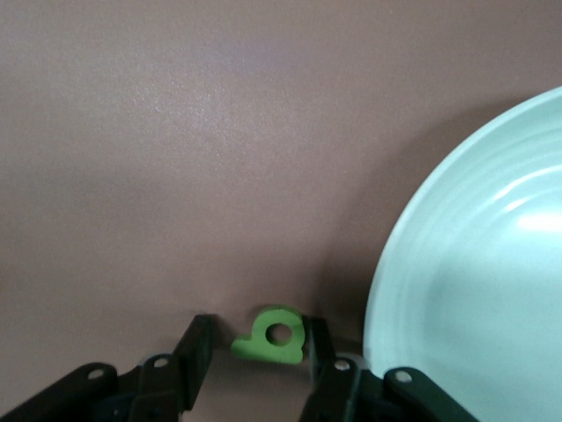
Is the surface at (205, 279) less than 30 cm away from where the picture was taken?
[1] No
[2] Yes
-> 2
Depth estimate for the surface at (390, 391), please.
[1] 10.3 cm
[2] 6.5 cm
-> 1
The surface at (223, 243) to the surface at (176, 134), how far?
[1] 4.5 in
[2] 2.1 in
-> 2
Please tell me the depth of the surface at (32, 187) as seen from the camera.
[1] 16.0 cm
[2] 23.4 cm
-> 1
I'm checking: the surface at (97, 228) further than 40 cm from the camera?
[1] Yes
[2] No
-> 2
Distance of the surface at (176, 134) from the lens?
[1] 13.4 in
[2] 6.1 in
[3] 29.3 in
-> 2
